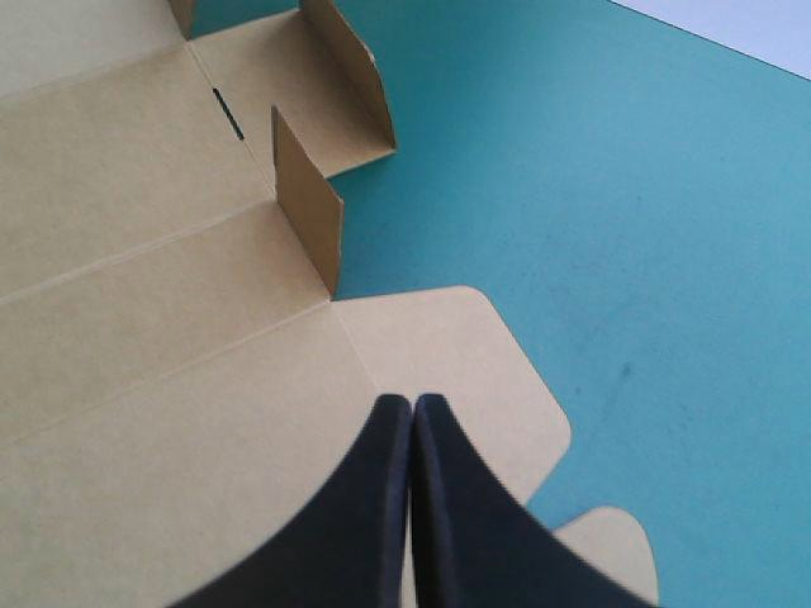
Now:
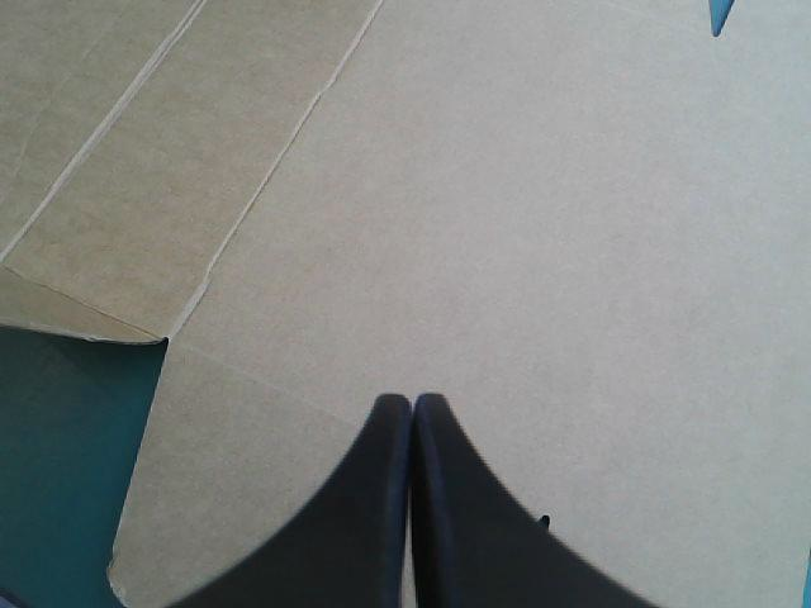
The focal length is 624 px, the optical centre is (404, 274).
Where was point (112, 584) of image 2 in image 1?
out of view
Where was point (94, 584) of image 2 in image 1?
out of view
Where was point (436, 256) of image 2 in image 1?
hidden
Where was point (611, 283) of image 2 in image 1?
hidden
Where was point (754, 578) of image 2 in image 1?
out of view
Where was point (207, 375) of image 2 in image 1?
out of view
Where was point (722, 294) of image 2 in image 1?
hidden
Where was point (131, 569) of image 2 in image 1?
out of view
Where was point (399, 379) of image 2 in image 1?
out of view
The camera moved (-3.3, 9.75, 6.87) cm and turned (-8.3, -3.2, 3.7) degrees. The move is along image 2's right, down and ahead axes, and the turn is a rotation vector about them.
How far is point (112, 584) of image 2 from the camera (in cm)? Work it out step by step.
Match in image 1: out of view, so can't triangulate
Depth ≈ 25.2 cm
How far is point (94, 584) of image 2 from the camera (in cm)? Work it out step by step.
Match in image 1: out of view, so can't triangulate
Depth ≈ 25.2 cm
